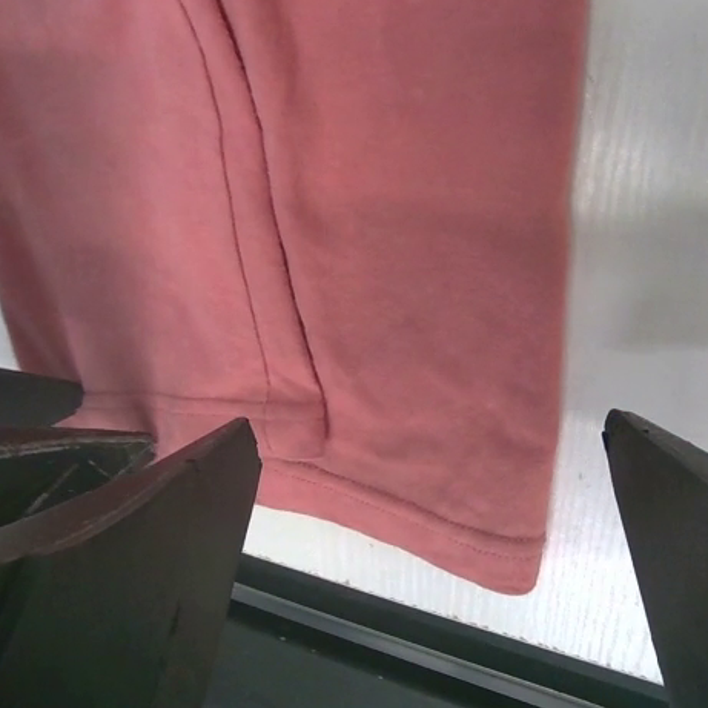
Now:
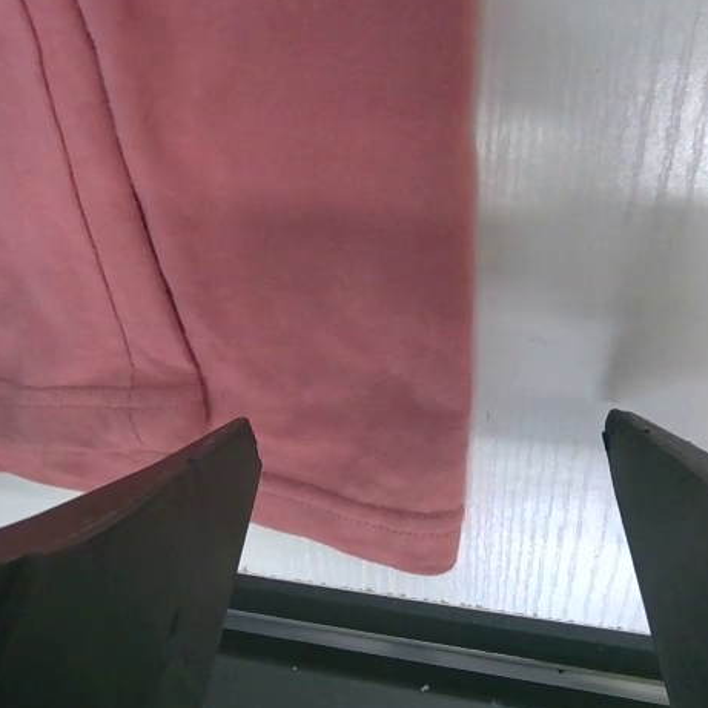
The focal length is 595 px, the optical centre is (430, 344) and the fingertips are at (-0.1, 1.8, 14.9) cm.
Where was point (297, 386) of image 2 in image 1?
[403, 411]
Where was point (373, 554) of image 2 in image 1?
[459, 570]
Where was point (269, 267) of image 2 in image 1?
[387, 309]
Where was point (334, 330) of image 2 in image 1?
[438, 364]
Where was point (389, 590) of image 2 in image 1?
[473, 619]
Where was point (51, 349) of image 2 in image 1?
[205, 366]
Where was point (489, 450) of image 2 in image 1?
[579, 507]
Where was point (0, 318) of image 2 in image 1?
[167, 339]
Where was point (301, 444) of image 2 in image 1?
[403, 464]
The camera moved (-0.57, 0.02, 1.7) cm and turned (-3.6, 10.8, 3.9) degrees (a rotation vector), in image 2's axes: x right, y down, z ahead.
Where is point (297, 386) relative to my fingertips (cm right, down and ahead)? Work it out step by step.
In image 1: (403, 411)
Lens distortion: small
With the camera's turn undone = (403, 411) rotated by (3.6, -10.8, -3.9) degrees = (292, 380)
Parallax in y = 380 - 386 = -6 px, too small to triangulate
Depth ~ 17.7 cm
Right of the camera = (x - centre x) * depth / focal length = (297 - 430) * 17.7 / 595 = -4.0 cm
Down from the camera = (y - centre y) * depth / focal length = (386 - 344) * 17.7 / 595 = 1.2 cm
Offset = (right, down, depth) - fingertips = (-4.0, 1.2, 17.7) - (-0.1, 1.8, 14.9) = (-3.9, -0.6, 2.8) cm
If I closed now, would that point be between the fingertips? no
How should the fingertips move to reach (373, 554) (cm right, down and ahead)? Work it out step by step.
In image 1: (459, 570)
Lens distortion: too large to triangulate
Depth ~ 19.2 cm
Right of the camera = (x - centre x) * depth / focal length = (373 - 430) * 19.2 / 595 = -1.8 cm
Down from the camera = (y - centre y) * depth / focal length = (554 - 344) * 19.2 / 595 = 6.8 cm
Offset = (right, down, depth) - fingertips = (-1.8, 6.8, 19.2) - (-0.1, 1.8, 14.9) = (-1.7, 5.0, 4.3) cm
If I closed now, would that point be between the fingertips? no
